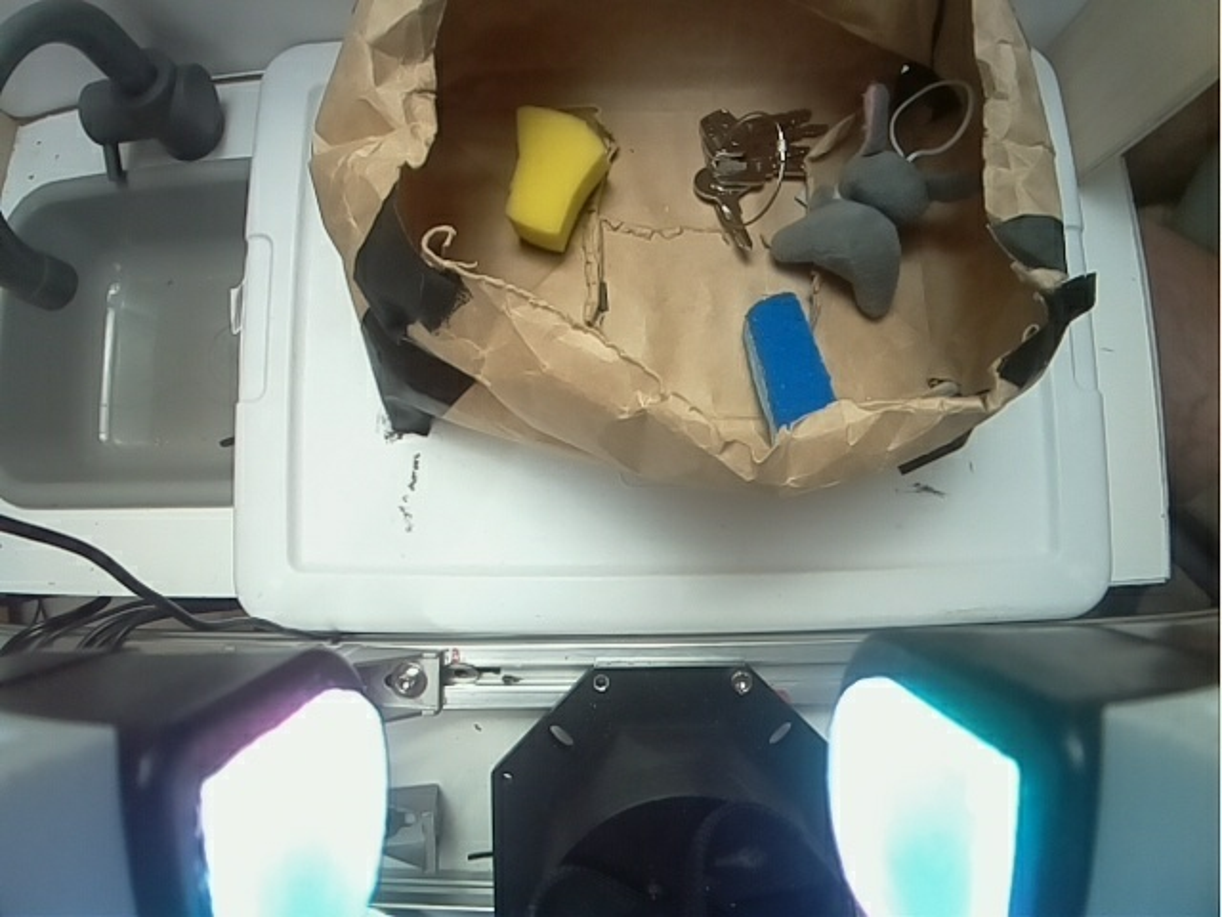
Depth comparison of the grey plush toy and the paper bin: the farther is the grey plush toy.
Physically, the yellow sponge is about 0.061 meters in length.
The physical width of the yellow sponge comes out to 0.042 meters.
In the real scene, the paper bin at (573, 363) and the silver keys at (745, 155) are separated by 0.196 meters, point to point.
